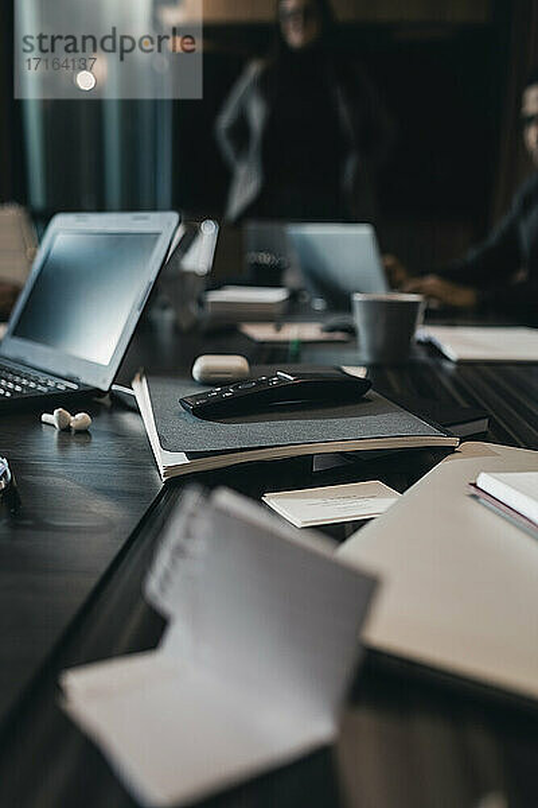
**Question:** Which is closest to the camera between the closed book seen at (271,428) and the surface at (197,548)?
**Answer:** The surface at (197,548), it seems.

**Question:** Say the depth of the black remote control seen at (276,393).
**Answer:** Close to 1052 mm.

**Question:** In this picture, how far from the camera is the surface at (71,276)?
**Answer:** Maybe 1320 mm.

